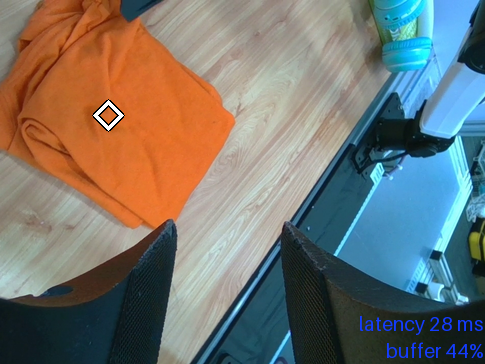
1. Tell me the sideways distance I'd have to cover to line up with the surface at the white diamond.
Left by 121 mm.
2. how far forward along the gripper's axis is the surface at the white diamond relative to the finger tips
Approx. 185 mm.
